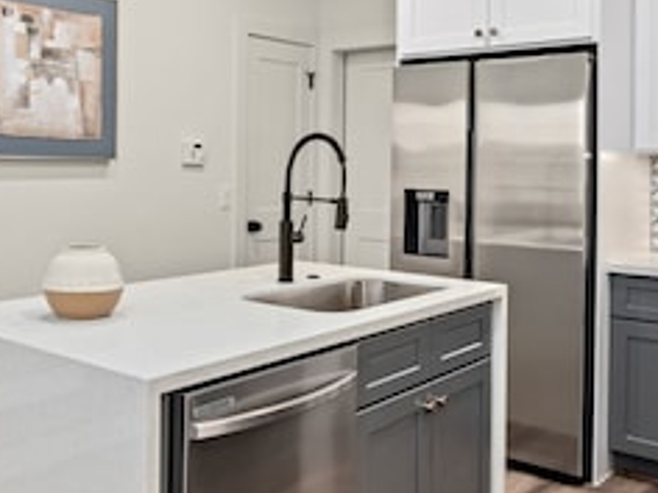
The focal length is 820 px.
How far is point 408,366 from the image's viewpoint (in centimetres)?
243

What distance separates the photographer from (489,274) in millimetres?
3812

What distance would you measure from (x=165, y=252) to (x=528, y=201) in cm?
184

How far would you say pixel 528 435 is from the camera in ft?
12.4

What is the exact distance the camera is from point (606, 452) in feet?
12.3

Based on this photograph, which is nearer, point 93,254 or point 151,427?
point 151,427

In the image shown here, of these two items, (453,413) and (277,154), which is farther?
(277,154)

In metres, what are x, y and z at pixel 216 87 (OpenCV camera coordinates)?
(-0.64, -0.90, 4.49)

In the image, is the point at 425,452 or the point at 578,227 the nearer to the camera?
the point at 425,452

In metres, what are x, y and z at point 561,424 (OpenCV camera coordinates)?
(0.96, 0.73, 3.67)

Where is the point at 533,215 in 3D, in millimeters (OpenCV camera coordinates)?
(868, -149, 3666)

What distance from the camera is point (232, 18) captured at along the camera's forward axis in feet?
15.0

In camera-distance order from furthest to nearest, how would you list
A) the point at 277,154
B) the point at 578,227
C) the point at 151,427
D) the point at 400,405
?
the point at 277,154 > the point at 578,227 > the point at 400,405 > the point at 151,427

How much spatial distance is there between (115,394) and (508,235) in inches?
96.5

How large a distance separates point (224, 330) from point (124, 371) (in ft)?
1.36

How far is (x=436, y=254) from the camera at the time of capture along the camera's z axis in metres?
3.97

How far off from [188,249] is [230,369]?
272cm

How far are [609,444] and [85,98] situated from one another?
9.17 ft

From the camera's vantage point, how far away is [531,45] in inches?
144

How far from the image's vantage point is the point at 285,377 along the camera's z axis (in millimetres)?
1940

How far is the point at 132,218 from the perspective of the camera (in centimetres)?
409

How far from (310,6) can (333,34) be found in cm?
23

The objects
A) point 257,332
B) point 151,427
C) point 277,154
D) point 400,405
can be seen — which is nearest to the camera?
point 151,427
